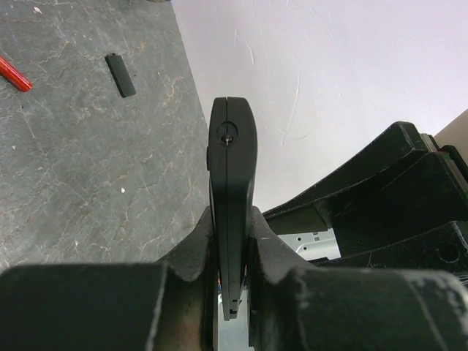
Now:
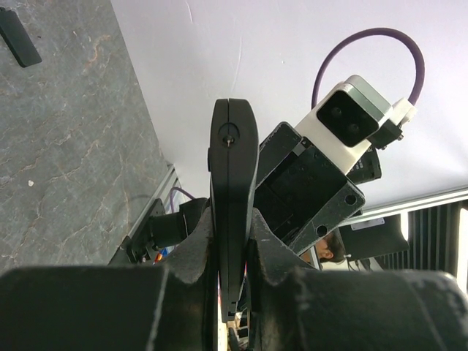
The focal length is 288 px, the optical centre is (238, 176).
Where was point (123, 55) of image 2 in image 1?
[193, 93]
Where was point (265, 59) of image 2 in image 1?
[322, 92]
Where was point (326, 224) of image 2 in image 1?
moved
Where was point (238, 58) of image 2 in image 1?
[295, 92]
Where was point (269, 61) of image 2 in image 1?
[326, 94]
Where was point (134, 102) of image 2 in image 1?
[200, 134]
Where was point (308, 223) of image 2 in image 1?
moved
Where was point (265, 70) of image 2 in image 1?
[322, 103]
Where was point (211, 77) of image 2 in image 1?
[270, 110]
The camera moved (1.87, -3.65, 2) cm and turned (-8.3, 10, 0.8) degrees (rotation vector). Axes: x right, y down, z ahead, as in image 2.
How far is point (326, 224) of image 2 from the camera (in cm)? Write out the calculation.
Same point in image 1: it moved, so can't triangulate
Depth ~ 21.6 cm
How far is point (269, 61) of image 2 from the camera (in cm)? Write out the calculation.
Same point in image 1: (326, 94)
Lens distortion: small
With the camera's turn undone = (326, 94) rotated by (8.3, -10, -0.8) degrees = (275, 50)
Disparity in y = 50 - 61 = -11 px
Pixels from centre = 50 - 176 = -126 px
Depth = (focal length * move down - pixels from centre * move ahead) / disparity = (288 * (-3.65) - (-126) * 2) / (-11) = (-1051.2 - (-252)) / (-11) = -799.2 / (-11) = 72.7 cm
